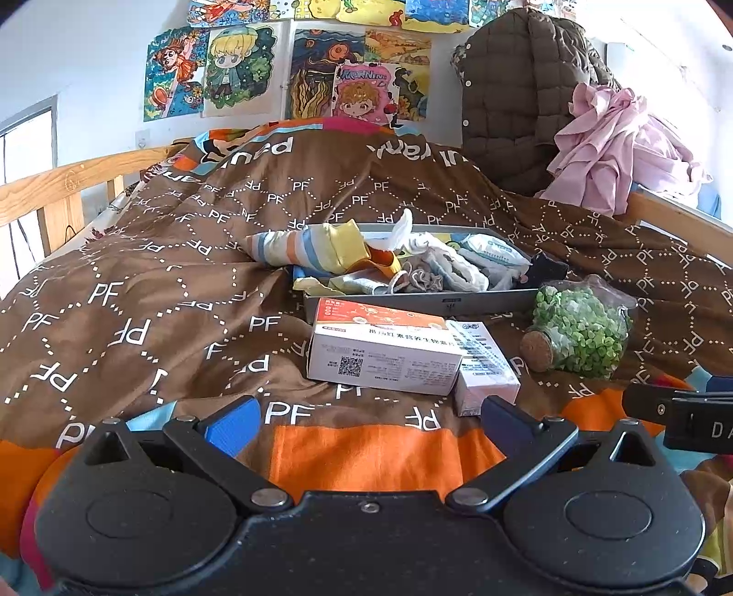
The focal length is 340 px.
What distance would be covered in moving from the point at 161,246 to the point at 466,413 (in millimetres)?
375

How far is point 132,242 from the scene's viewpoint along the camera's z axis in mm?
334

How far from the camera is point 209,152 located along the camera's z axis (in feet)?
2.848

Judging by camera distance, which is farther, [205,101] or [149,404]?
[205,101]

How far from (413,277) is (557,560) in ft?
1.209

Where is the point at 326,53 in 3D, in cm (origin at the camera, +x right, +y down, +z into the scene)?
(-15.8, -94.6, 96.1)

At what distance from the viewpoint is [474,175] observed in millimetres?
743

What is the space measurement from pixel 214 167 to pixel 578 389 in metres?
0.911

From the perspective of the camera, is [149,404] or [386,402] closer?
[149,404]

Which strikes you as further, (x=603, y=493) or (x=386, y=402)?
(x=386, y=402)

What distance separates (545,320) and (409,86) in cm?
112.8

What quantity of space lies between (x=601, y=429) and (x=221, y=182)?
76.2 cm

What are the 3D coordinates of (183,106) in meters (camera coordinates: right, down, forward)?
(-0.685, -0.767, 0.941)

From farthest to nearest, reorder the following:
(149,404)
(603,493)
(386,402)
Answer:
1. (386,402)
2. (149,404)
3. (603,493)

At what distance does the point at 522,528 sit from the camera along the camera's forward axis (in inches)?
1.87

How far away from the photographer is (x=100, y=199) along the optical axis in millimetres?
989

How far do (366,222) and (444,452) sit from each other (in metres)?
0.497

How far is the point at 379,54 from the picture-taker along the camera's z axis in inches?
39.15

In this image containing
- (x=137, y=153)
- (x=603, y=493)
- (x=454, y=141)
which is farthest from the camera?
(x=454, y=141)

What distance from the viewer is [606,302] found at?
355 millimetres

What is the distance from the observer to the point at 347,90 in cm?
104.3

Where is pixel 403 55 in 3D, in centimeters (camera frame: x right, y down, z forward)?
(12.4, -97.7, 100.6)

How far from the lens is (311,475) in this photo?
0.185 meters
